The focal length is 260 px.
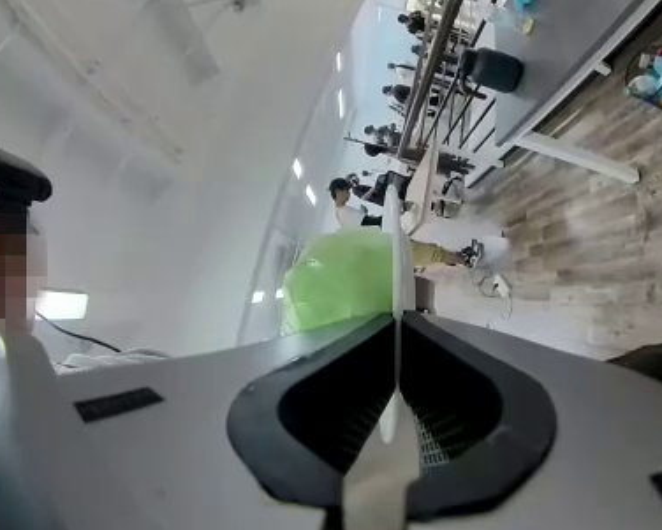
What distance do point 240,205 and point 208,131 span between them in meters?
0.92

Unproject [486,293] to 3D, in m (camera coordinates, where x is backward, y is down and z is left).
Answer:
(-1.936, 0.282, -1.218)

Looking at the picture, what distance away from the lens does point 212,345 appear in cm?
287.3

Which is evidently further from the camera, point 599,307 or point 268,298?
point 268,298

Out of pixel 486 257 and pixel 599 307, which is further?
pixel 486 257

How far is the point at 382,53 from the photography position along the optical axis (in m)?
3.84

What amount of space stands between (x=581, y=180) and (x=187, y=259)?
3332mm

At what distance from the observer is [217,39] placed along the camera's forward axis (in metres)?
2.48

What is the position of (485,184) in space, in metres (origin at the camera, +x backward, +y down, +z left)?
(-2.193, -0.736, -1.477)

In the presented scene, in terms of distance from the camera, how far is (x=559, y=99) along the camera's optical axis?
41.2cm

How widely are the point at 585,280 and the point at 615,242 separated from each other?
243mm

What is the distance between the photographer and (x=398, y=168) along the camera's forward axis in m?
2.77

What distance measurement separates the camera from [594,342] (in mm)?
821

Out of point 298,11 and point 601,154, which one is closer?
point 601,154

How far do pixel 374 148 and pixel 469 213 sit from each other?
1328mm

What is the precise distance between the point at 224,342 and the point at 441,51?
10.488 ft

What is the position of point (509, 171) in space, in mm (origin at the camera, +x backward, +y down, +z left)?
(-1730, -702, -1432)

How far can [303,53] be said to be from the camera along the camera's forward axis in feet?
9.01

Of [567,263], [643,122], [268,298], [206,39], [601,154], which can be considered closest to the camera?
[643,122]

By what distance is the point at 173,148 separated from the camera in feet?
8.02

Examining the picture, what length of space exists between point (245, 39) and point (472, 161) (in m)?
3.17

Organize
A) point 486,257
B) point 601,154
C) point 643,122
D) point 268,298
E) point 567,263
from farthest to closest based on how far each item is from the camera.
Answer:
point 268,298 > point 486,257 > point 567,263 > point 601,154 > point 643,122

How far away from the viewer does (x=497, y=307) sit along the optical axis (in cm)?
174.0
